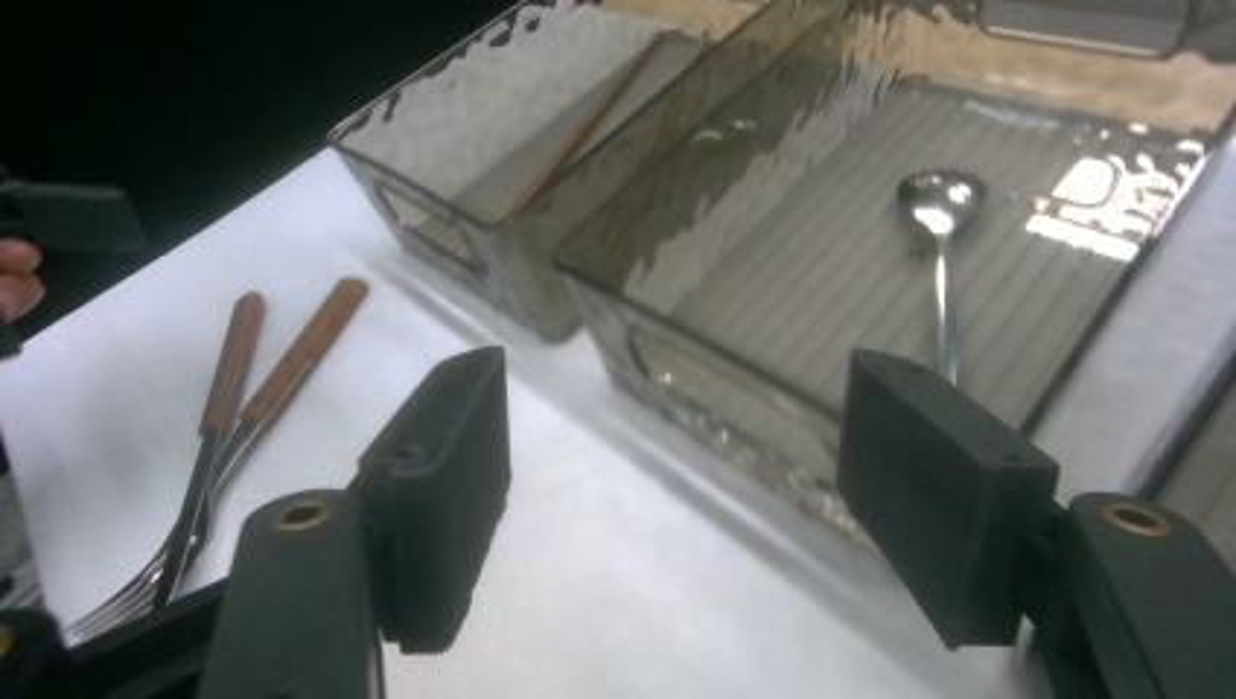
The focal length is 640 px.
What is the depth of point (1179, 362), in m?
0.226
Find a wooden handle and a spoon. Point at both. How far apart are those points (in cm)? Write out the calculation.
Wooden handle: pixel (336, 310), depth ≈ 34.6 cm
Spoon: pixel (937, 193), depth ≈ 29.2 cm
Gap in the image plane ≈ 30.6 cm
Depth gap = 34.6 - 29.2 = 5.4 cm
Straight-line distance = √(gap in the image plane² + depth gap²) = √(30.6² + 5.4²) = 31.1 cm
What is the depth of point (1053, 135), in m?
0.308
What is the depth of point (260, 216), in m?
0.441
